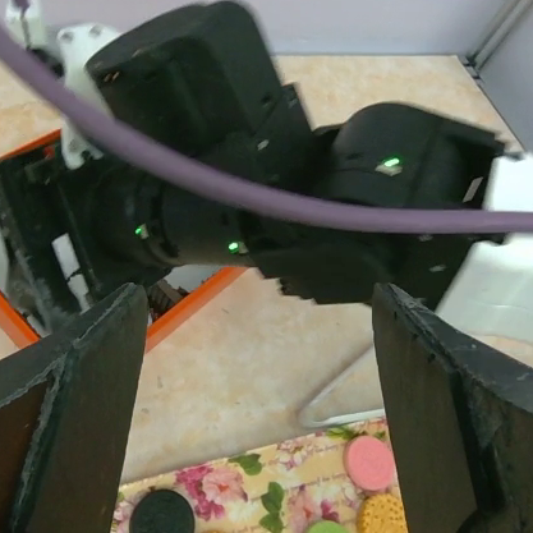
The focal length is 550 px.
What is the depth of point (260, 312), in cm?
52.4
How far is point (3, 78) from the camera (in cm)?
58.7
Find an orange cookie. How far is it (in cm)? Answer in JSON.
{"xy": [382, 506], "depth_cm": 44.6}
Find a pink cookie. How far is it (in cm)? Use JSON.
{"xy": [367, 456], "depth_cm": 46.8}
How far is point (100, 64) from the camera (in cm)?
21.3
